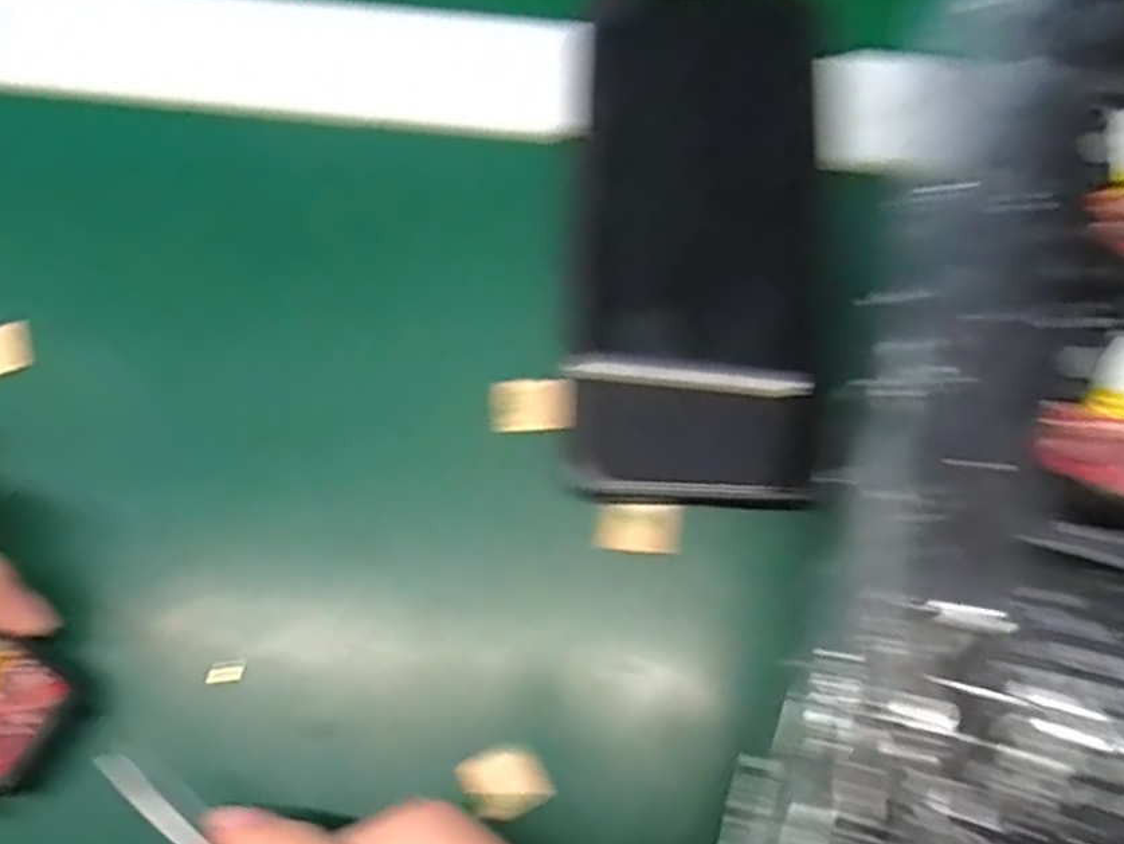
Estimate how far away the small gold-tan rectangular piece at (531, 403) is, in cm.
25.0
